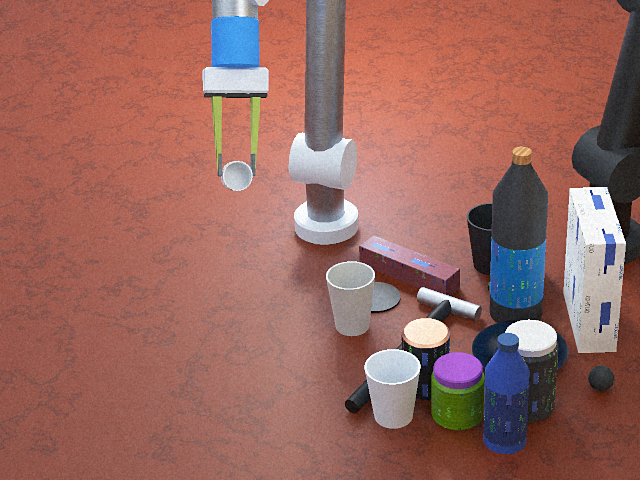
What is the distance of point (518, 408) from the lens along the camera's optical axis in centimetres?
198.3

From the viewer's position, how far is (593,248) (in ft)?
6.90

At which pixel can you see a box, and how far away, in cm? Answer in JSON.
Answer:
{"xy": [593, 269], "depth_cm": 212.6}

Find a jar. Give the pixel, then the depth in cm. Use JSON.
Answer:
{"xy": [457, 391], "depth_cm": 203.0}

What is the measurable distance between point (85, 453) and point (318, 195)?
0.67m

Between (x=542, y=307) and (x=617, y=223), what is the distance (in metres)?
0.22

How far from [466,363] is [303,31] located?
4.707 ft

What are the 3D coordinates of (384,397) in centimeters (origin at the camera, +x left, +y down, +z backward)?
(-9.6, 23.4, -204.5)

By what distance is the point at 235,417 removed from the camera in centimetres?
212.5

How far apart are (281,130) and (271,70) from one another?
28.6 cm

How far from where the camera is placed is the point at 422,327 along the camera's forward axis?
6.929ft

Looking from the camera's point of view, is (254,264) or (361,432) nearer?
(361,432)

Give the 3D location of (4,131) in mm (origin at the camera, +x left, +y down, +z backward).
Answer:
(674, -232, -2941)

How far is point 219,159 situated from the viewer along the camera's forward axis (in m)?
2.10

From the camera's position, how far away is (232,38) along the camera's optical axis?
2.07 meters

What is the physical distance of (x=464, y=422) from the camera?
2060 millimetres

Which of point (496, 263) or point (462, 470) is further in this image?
point (496, 263)

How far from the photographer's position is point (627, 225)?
7.918 feet

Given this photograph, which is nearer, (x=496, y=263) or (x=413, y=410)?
(x=413, y=410)
